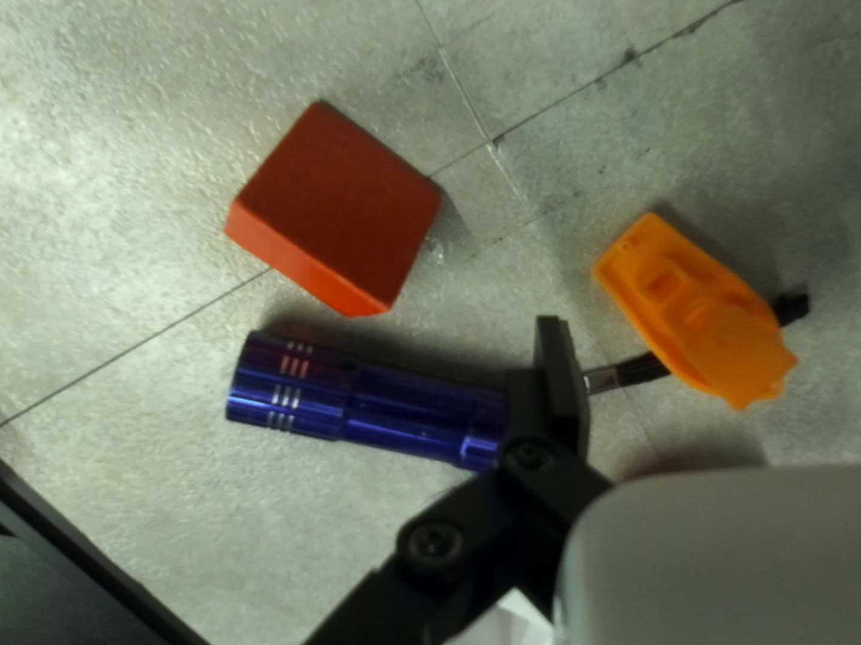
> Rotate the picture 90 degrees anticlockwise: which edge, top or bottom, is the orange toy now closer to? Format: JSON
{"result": "top"}
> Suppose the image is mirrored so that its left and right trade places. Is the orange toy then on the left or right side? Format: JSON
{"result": "left"}
